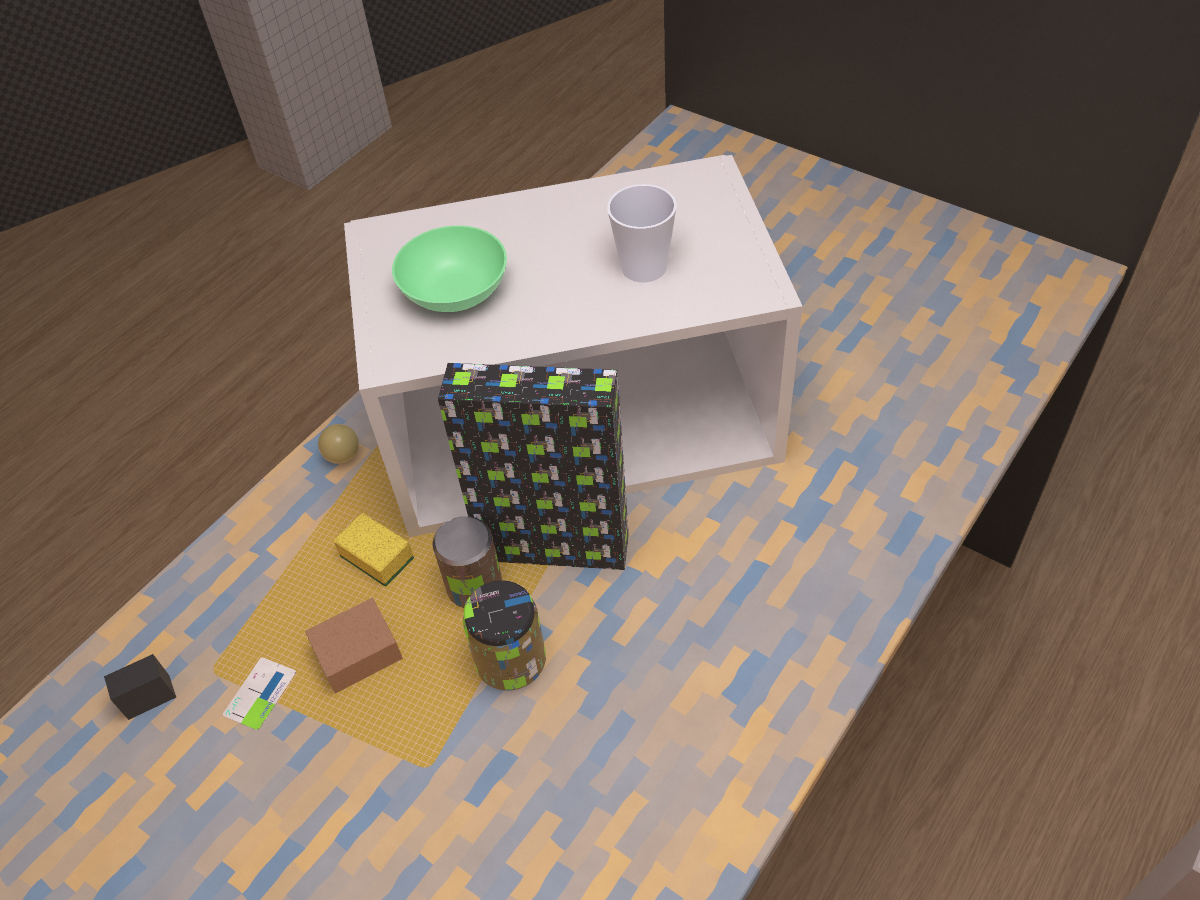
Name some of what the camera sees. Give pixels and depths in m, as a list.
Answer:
- cup [642,243]: 1.312 m
- ball [338,443]: 1.567 m

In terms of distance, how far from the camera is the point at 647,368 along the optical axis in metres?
1.67

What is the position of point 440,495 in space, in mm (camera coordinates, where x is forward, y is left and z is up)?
(1539, 220, -63)

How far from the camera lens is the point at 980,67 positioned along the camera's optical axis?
5.540 ft

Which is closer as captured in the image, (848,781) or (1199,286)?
(848,781)

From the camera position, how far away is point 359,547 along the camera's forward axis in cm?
146.6

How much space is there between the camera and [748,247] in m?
1.40

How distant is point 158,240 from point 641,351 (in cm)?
218.4

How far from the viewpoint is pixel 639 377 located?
1655mm

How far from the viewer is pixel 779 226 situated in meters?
1.88

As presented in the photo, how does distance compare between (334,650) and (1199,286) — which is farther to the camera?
(1199,286)

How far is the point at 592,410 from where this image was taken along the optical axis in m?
1.22

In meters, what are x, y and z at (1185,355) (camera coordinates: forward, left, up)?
(2.792, -1.466, 0.237)

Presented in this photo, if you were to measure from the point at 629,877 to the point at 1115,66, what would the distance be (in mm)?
1269

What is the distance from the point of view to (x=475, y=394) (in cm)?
123.5

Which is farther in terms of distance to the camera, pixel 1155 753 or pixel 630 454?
pixel 1155 753

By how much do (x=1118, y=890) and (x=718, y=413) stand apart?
120.4cm

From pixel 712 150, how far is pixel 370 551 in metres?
1.01
